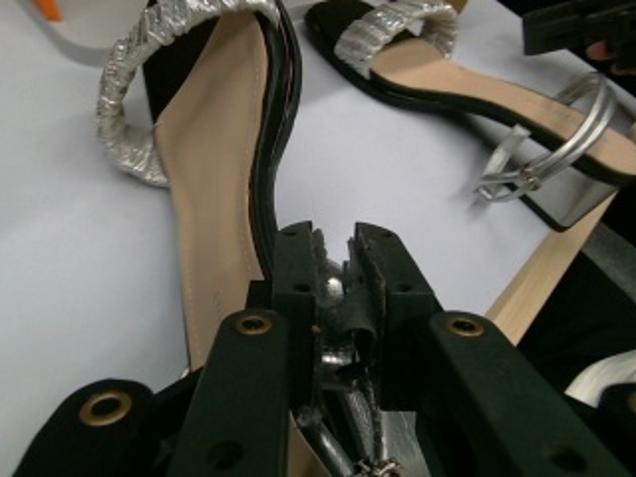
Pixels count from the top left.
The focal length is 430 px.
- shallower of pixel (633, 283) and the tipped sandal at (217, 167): tipped sandal at (217, 167)
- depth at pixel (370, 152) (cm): 27.3
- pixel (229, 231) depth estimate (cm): 16.1
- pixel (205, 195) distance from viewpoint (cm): 17.6
